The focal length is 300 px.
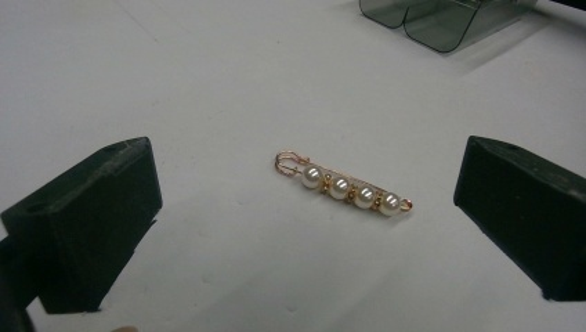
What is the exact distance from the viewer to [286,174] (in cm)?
16.5

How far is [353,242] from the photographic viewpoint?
0.141 metres

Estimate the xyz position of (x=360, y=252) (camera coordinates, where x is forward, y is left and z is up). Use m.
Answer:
(0.138, -0.031, -0.040)

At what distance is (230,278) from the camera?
0.124 metres

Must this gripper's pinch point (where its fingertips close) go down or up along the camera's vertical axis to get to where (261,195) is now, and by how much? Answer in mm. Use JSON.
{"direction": "down", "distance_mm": 20}

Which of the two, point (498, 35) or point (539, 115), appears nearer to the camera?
point (539, 115)

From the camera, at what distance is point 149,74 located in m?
0.217

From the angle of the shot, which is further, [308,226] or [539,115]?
[539,115]

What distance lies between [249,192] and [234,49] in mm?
153

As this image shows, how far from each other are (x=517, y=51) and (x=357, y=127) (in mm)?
238

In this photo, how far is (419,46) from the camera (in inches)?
11.54

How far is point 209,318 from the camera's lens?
0.113 meters

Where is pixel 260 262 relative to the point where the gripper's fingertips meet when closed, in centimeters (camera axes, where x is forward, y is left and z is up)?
(2.2, 1.9, -4.6)

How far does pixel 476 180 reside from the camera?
0.079 metres

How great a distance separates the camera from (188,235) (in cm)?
13.5

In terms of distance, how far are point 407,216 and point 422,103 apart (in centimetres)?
11.0

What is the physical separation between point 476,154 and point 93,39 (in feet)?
0.934

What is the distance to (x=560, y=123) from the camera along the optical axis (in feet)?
0.740

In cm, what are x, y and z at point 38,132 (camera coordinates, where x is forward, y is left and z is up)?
(16.8, 14.4, 1.9)

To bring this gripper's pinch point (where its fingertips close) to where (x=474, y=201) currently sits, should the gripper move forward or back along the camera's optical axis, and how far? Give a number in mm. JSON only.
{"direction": "back", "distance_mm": 28}

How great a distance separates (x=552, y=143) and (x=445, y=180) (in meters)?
0.101

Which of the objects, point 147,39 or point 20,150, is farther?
point 147,39

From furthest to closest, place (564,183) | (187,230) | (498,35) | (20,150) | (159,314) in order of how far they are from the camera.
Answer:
(498,35) > (20,150) > (187,230) > (159,314) > (564,183)

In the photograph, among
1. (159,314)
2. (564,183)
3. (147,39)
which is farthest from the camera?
(147,39)

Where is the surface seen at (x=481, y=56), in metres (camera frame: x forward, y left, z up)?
(0.292, -0.185, 0.108)

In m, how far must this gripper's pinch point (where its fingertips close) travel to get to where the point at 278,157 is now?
0.062

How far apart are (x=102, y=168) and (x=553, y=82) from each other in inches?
13.93
